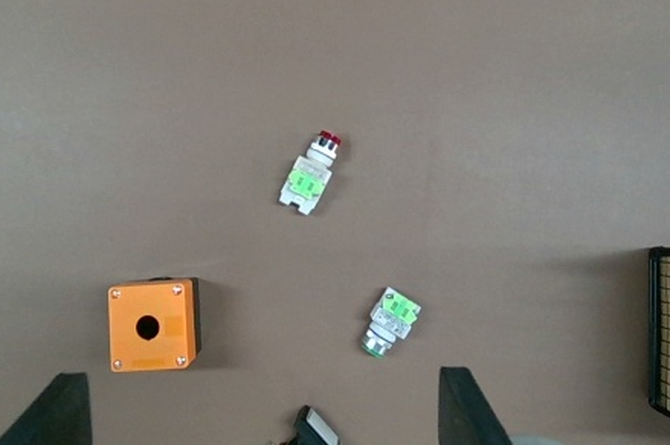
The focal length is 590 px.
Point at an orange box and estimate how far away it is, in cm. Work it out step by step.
Position in the image: (153, 314)
Endpoints: (152, 281), (156, 369)
Size in the image = √((156 − 152)² + (369 − 281)²) = 88 px
True size ≈ 7.9 cm
Distance from the camera = focal length × true size / size in the image = 590 × 7.9 / 88 = 53.0 cm
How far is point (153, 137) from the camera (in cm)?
61.5
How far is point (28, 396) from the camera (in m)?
0.59
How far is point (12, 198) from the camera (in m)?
0.61
